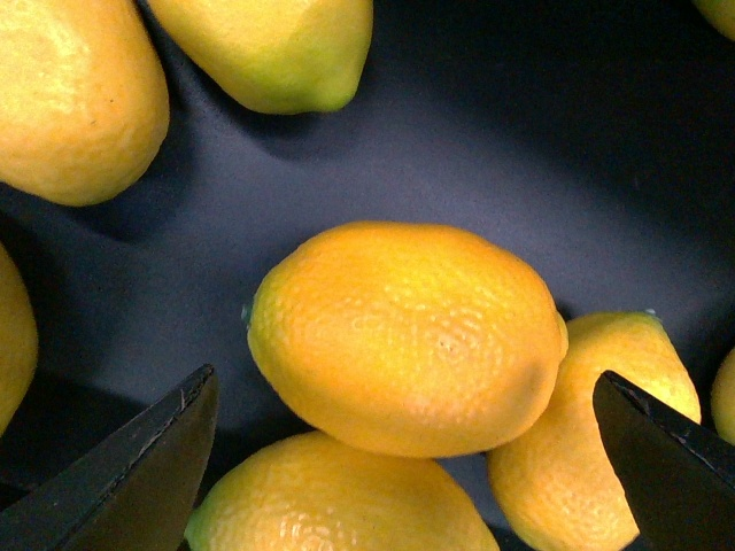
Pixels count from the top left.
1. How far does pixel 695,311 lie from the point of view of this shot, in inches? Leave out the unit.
7.3
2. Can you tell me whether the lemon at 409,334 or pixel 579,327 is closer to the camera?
lemon at 409,334
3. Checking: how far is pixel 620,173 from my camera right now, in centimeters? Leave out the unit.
17.5
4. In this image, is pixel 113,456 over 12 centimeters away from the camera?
no
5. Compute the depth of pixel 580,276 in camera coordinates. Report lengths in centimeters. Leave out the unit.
17.4
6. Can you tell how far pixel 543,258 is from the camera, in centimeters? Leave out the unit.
17.1
